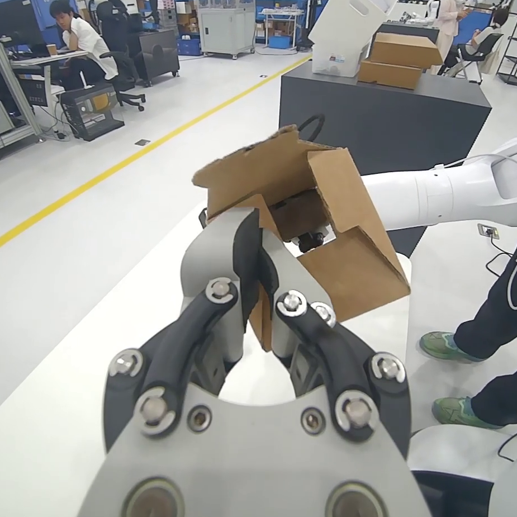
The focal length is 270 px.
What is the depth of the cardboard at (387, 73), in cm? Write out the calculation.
Physical size ≈ 20.9 cm
Edge pixels: (360, 69), (419, 79)
Apparent size = √((419 − 360)² + (79 − 69)²) = 60 px
Depth = focal length × physical size / apparent size = 270 × 20.9 / 60 = 94.0 cm
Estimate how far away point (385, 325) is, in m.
0.518
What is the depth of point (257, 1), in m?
5.992
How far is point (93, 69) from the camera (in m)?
2.672
